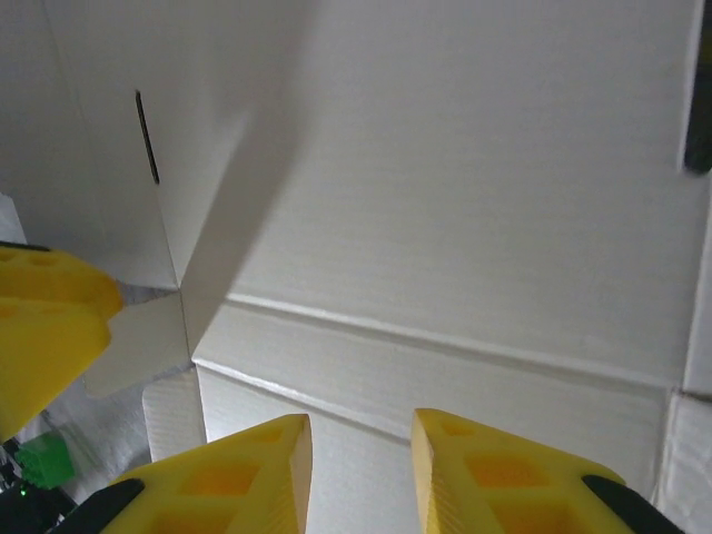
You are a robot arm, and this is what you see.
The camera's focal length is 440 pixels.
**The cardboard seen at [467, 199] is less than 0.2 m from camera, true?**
yep

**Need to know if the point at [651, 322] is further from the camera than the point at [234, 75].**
nope

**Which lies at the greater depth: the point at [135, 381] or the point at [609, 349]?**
the point at [135, 381]

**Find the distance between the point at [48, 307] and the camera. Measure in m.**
around 0.135 m

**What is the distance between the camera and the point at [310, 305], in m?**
around 0.165 m

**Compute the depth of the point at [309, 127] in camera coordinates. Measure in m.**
around 0.147 m

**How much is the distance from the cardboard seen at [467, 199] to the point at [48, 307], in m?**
around 0.133 m

